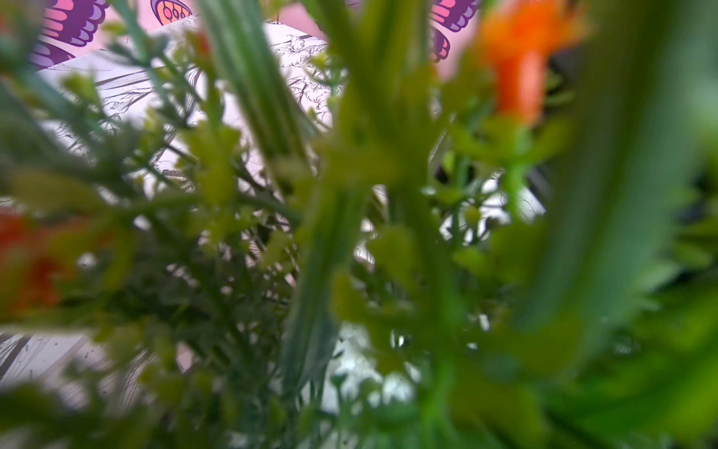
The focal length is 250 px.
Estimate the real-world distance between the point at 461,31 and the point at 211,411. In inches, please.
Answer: 19 inches
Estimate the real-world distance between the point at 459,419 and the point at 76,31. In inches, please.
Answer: 22 inches
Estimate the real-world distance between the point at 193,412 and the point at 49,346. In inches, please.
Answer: 7 inches
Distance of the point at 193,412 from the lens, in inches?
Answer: 3 inches
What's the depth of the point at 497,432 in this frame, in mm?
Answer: 55 millimeters
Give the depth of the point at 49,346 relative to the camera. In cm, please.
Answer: 17 centimeters
